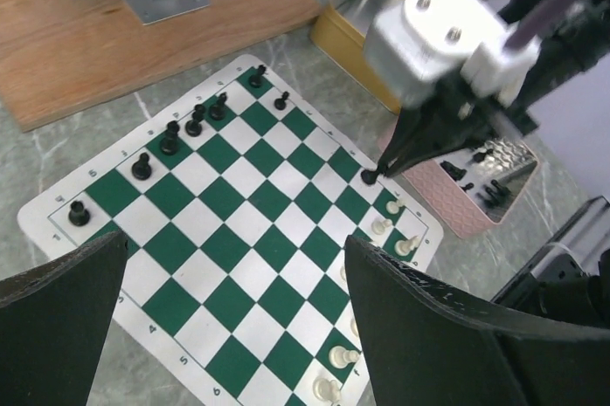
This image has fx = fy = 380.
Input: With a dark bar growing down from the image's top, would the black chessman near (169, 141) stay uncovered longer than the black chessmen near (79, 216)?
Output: No
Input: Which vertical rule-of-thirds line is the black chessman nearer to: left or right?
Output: Left
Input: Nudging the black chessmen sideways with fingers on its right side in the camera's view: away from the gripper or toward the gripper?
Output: Away from the gripper
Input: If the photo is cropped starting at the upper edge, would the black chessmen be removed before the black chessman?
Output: No
